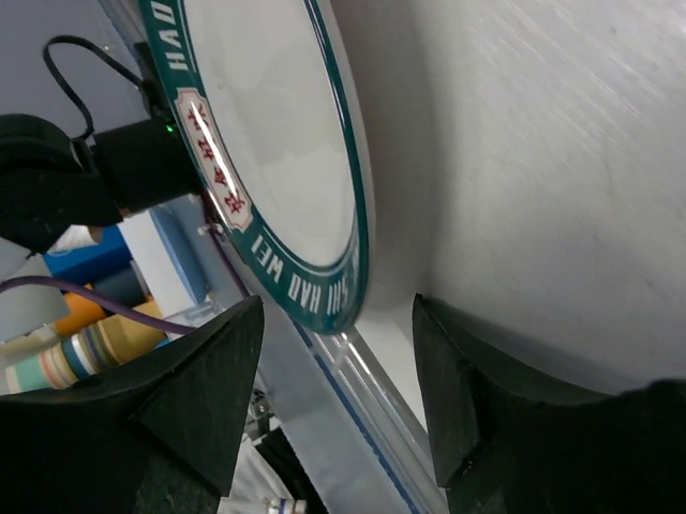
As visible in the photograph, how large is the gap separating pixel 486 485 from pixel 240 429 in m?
0.07

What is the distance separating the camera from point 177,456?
0.08 metres

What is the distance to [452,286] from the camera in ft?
0.42

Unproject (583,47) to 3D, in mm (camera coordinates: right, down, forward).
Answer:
(39, -35, 69)

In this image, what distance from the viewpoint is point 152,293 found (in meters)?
2.42

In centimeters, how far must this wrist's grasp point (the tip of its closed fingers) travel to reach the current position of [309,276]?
5.8

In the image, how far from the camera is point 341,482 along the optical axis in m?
0.44

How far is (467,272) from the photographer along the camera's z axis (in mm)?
120

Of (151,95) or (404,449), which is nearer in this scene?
(404,449)

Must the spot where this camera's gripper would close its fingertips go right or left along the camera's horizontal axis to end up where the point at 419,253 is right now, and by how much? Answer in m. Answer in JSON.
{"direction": "right", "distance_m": 0.027}

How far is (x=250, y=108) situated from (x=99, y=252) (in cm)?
270.3

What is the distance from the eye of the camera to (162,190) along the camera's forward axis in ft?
1.02

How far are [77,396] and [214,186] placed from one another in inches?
8.37

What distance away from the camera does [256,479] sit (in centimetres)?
99.3

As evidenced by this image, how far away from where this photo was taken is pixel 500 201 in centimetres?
9.8

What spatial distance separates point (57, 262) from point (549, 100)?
285.4cm

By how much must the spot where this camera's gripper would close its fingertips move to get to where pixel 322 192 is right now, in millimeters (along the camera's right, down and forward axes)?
(-6, -44, 18)

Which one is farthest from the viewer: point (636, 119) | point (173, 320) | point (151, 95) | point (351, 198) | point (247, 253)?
point (173, 320)

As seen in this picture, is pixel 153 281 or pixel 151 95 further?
pixel 153 281

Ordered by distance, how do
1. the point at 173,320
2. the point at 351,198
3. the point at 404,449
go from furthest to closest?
1. the point at 173,320
2. the point at 404,449
3. the point at 351,198

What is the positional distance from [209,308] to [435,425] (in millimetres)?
646

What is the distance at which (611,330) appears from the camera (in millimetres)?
87

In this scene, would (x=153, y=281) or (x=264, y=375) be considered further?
(x=153, y=281)

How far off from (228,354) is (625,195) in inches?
3.74

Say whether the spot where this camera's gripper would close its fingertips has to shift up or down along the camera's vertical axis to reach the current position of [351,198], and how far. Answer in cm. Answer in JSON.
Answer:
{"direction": "up", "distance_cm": 3.9}

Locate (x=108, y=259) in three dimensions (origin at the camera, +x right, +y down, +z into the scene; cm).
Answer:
(-146.7, 2.6, 252.0)

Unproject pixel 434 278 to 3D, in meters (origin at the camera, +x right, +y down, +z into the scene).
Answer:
(0.027, 0.008, 0.135)
